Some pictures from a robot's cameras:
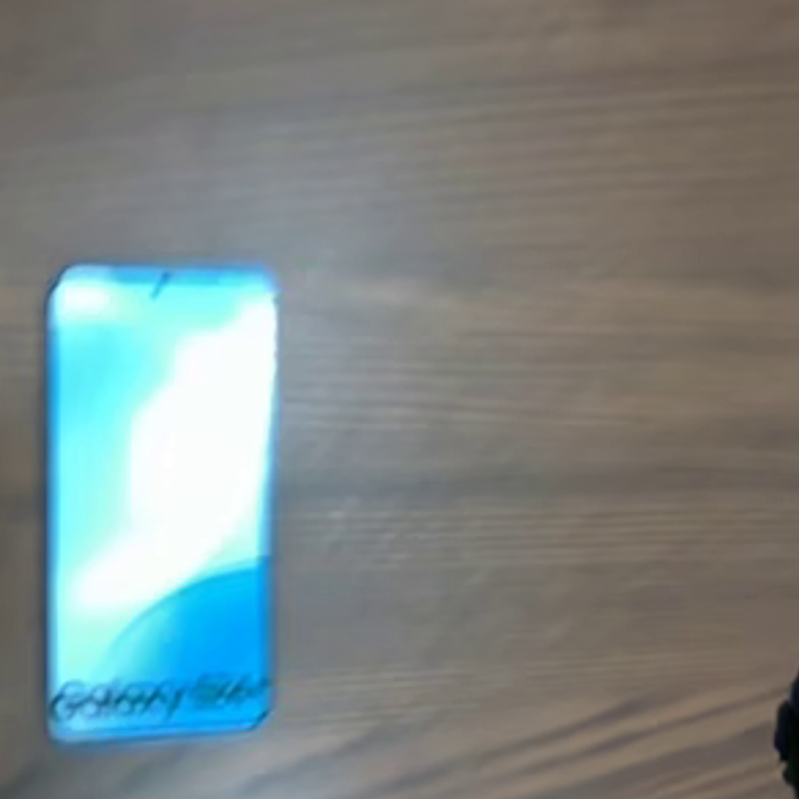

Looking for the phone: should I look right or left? left
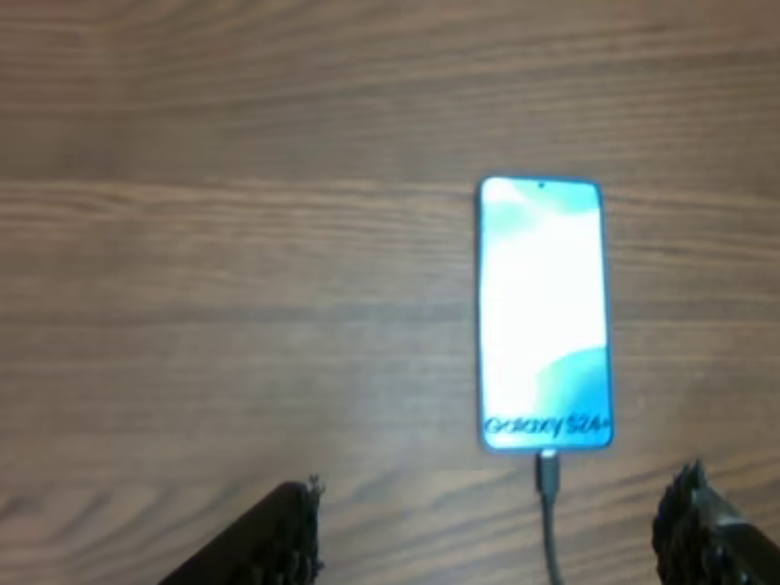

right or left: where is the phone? right
